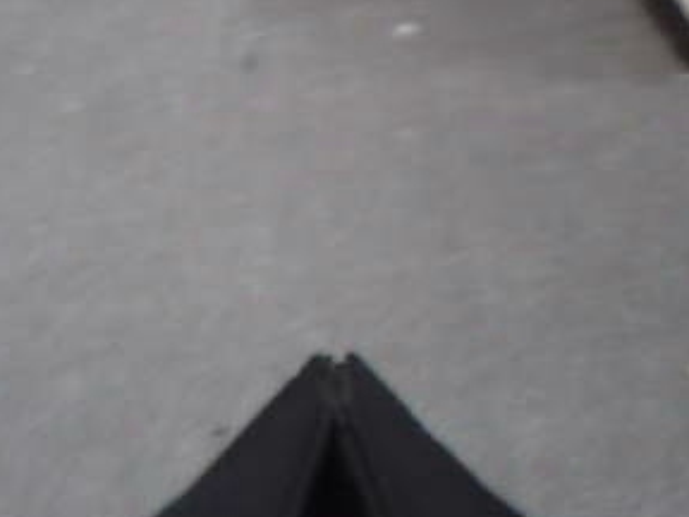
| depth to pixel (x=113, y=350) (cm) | 35 |
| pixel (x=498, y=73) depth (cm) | 46 |
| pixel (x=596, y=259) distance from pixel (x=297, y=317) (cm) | 10 |
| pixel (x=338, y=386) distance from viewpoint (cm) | 12 |
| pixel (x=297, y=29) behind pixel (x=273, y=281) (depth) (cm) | 17 |
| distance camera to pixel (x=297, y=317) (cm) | 35 |
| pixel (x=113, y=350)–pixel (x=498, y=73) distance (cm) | 21 |
